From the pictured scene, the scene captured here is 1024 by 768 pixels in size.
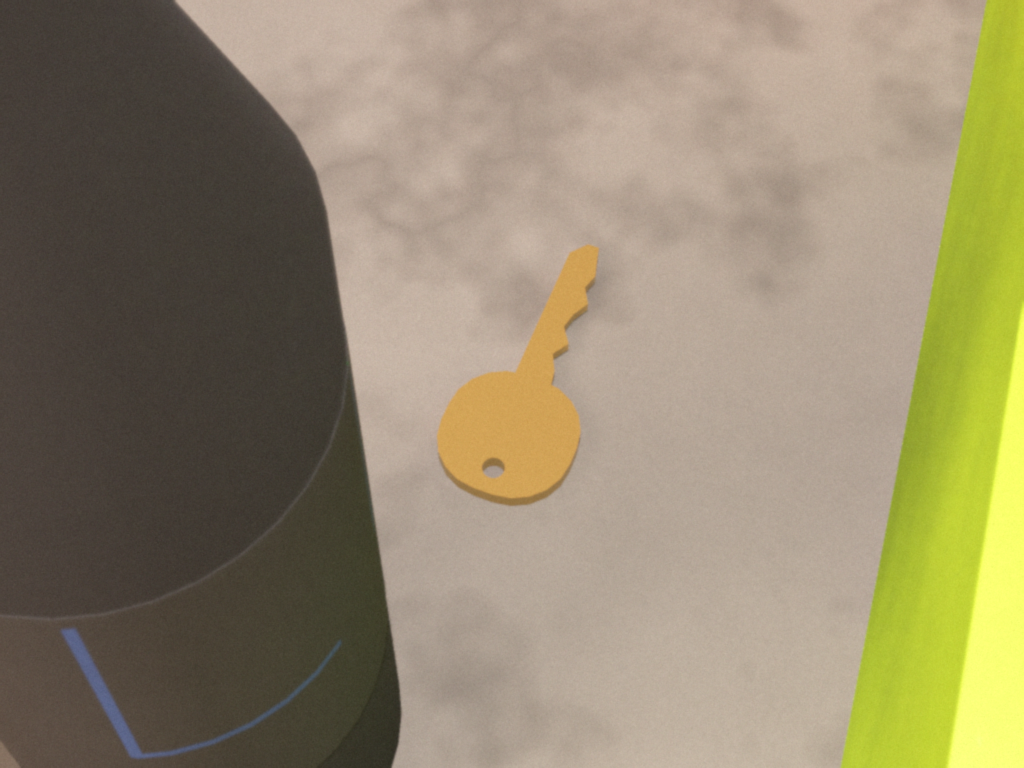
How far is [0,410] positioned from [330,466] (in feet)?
0.16

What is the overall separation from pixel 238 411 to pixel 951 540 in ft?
0.30

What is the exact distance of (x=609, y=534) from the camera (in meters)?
0.33

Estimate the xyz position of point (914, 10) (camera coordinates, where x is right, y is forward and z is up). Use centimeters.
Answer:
(8.2, 38.7, 7.6)

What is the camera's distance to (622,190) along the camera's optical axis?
0.37 meters

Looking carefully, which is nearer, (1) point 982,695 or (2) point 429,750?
(1) point 982,695

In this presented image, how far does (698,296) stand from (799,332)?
2.0cm

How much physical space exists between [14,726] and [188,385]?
82mm

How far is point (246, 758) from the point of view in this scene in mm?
249

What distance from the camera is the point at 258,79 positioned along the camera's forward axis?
37.9 cm

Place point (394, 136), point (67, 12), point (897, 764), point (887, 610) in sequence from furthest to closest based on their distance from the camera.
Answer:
point (394, 136) → point (887, 610) → point (897, 764) → point (67, 12)

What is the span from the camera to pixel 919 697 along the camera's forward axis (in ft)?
0.73

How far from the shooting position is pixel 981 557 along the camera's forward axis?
0.20 metres

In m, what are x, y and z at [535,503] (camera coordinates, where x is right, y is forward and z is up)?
(0.004, 0.333, -0.021)

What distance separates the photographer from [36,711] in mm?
227

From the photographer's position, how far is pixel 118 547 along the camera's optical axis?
0.616 ft

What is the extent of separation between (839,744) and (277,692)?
4.44 inches

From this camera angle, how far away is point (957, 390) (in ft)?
0.86

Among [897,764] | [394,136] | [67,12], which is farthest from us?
[394,136]

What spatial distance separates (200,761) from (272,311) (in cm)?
8.4

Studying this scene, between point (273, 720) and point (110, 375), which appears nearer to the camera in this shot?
point (110, 375)

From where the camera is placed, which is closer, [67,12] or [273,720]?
[67,12]

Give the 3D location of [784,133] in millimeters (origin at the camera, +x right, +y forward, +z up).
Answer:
(53, 372, 49)
